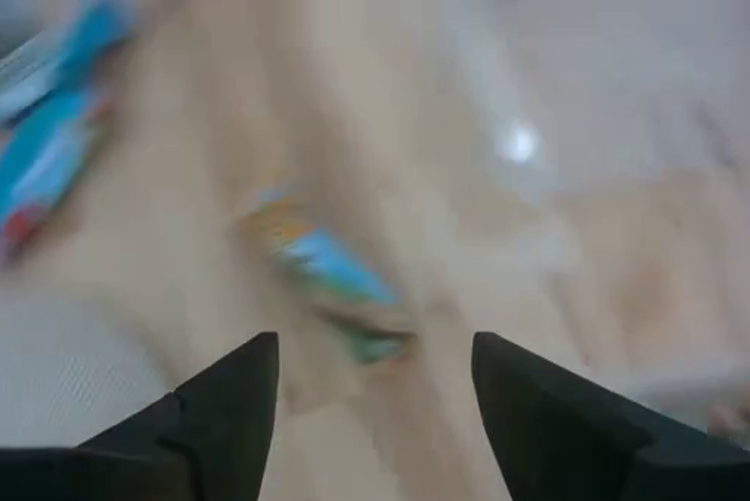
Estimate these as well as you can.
Q1. how far sideways is the tan bar at (327, 285) from the tool tip
Tell me briefly.
A1. Around 0.5 inches to the left.

Q2. How much approach distance remains between the fingertips and the tan bar at (327, 285)? Tell me briefly.
A2. Around 5.3 inches to go.

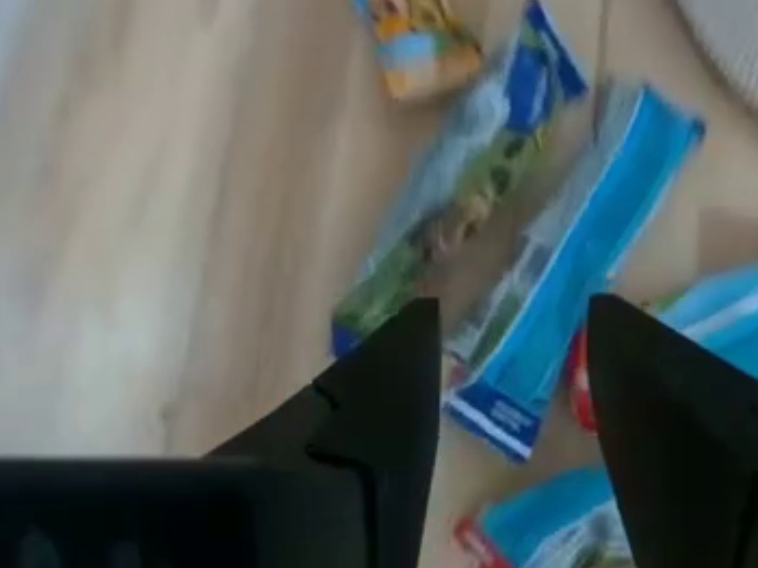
Q3. how far sideways is the blue bar at (577, 263) from the tool tip
Tell me briefly.
A3. Around 1.1 inches to the right.

Q4. How much approach distance remains between the fingertips and the green-blue bar at (455, 217)? Tell me briefly.
A4. Around 3.9 inches to go.

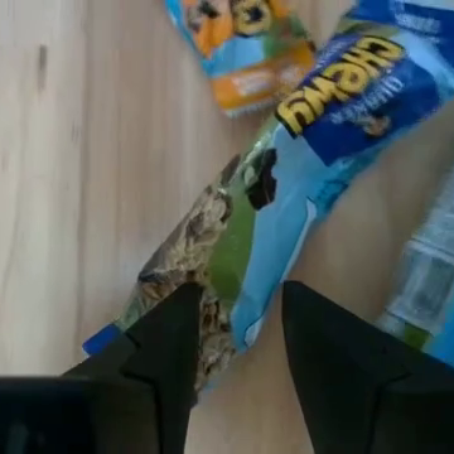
Q5. how far sideways is the blue-green bar at (305, 189) from the tool tip
Tell me briefly.
A5. Around 0.5 inches to the right.

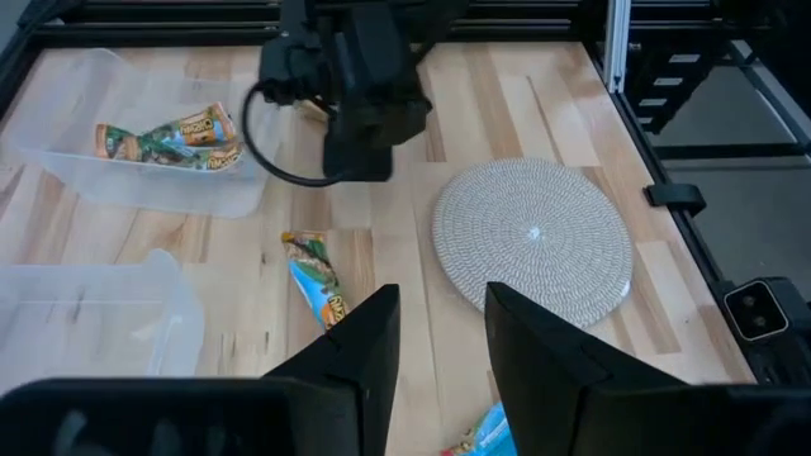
Q6. how far sideways is the round woven disc at (532, 241) from the tool tip
Tell me briefly.
A6. Around 4.3 inches to the right.

